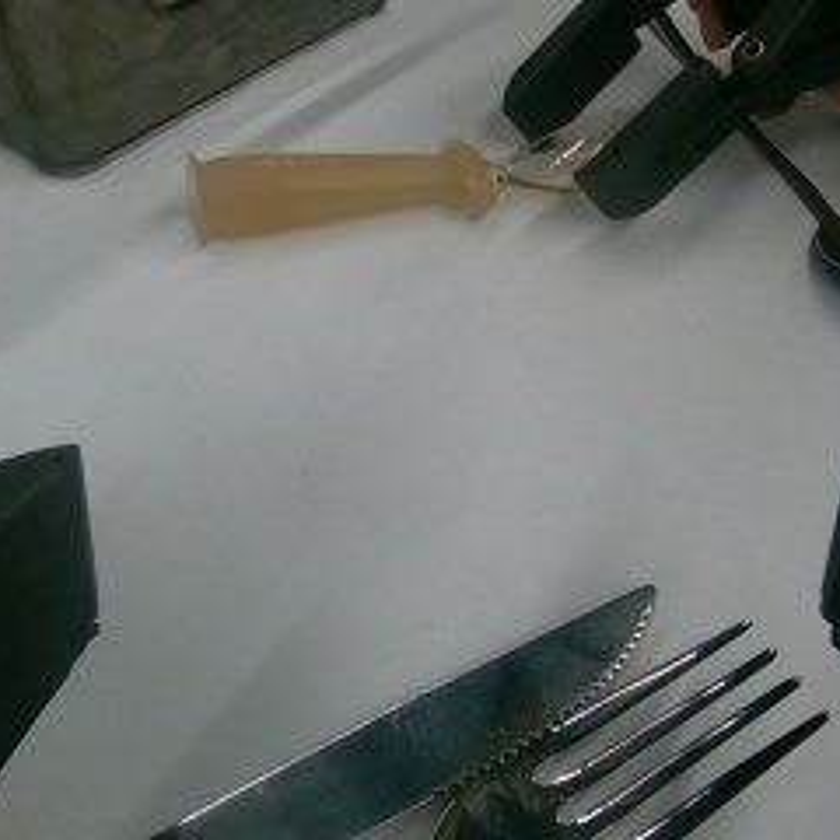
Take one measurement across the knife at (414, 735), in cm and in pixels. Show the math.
Physical size ≈ 1.4 cm
Edges: (399, 704), (440, 789)
Size in the image = sqrt((440 - 399)^2 + (789 - 704)^2) = 94 px
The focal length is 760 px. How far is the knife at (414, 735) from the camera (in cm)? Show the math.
Distance = focal length * physical size / size in the image = 760 * 1.4 / 94 = 11.3 cm
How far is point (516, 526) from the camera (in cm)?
15.1
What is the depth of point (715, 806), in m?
0.122
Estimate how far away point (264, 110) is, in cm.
22.7
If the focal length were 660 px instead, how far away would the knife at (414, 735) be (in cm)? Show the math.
Distance = focal length * physical size / size in the image = 660 * 1.4 / 94 = 9.8 cm
